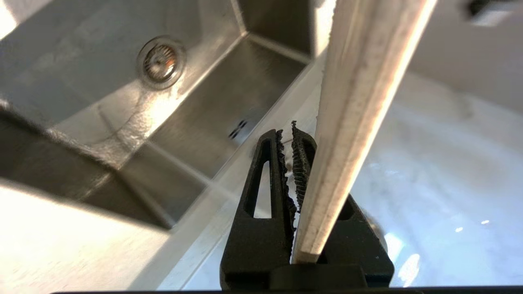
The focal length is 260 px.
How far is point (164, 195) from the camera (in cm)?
55.4
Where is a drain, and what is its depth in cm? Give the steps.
Position in the image: (160, 64)
Opposite edges: (148, 86), (172, 39)
Size in pixels = sqrt((172 - 148)^2 + (86 - 39)^2) = 53 px
Actual size ≈ 11.1 cm
Depth = focal length * actual size / size in pixels = 260 * 11.1 / 53 = 54.5 cm
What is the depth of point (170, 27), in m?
0.53
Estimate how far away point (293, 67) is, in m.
0.64
